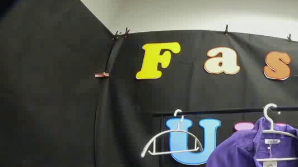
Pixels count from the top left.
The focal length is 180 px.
How far is point (185, 98) from where the picture was taken?
43.0 inches.
Is it more than 23 inches from the camera to point (201, 126)?
Yep.
Report the depth value at point (275, 8).
56.2 inches.
Depth reading at point (130, 134)?
44.3 inches.
Quick check: how far is point (282, 95) from point (275, 8)?
49.2 inches.
